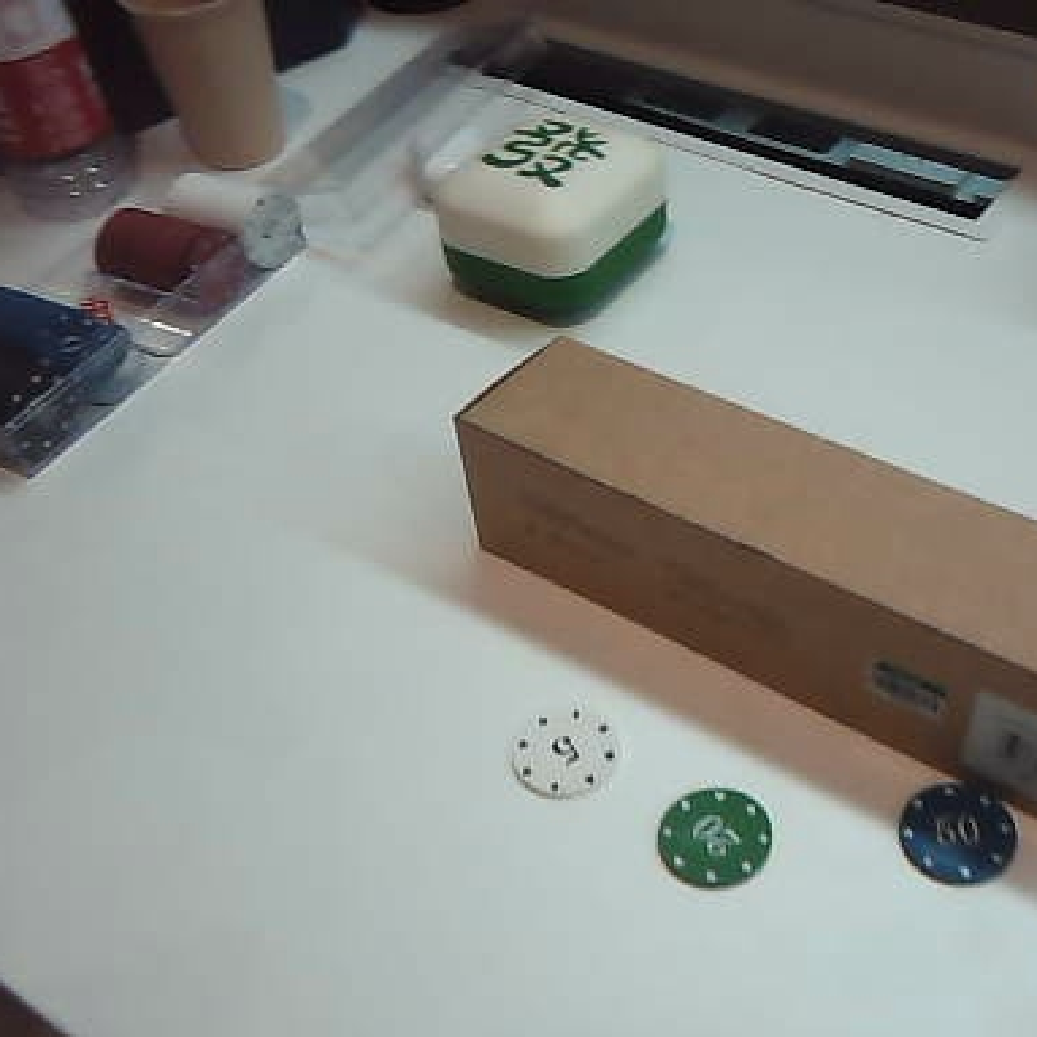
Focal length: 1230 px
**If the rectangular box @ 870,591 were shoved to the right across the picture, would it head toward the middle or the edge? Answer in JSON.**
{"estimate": "the edge"}

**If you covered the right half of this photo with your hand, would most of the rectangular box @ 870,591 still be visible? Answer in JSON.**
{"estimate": "no"}

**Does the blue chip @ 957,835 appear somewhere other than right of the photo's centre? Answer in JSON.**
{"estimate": "no"}

